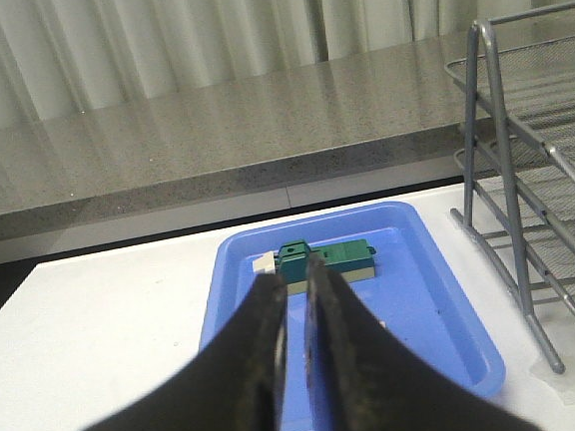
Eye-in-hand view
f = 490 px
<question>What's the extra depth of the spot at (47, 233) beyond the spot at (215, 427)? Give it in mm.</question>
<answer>It's 710 mm farther away.</answer>
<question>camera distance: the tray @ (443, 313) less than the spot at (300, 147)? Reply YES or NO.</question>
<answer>YES</answer>
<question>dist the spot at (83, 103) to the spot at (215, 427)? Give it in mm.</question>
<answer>1418 mm or so.</answer>
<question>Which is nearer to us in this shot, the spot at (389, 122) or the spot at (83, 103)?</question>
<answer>The spot at (389, 122).</answer>
